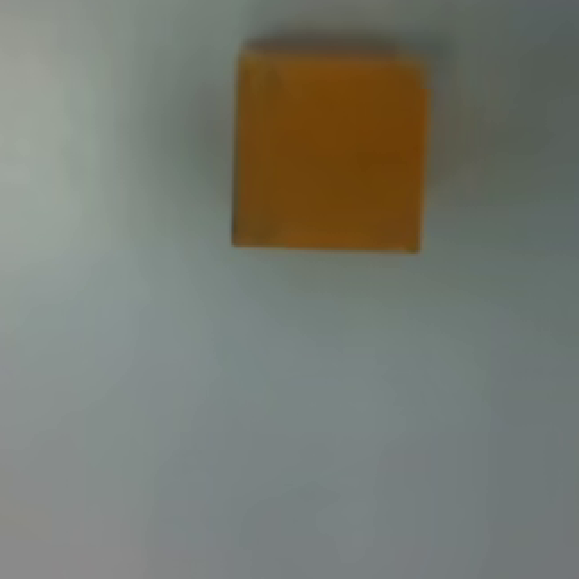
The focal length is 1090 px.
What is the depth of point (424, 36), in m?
0.254
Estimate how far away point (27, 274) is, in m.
0.258
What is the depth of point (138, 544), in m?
0.269
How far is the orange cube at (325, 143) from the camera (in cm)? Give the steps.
True size ≈ 3.9 cm
Endpoints: (234, 140), (427, 147)
Size in the image = √((427 − 234)² + (147 − 140)²) = 193 px
Distance from the camera = focal length × true size ÷ size in the image = 1090 × 3.9 ÷ 193 = 22.0 cm
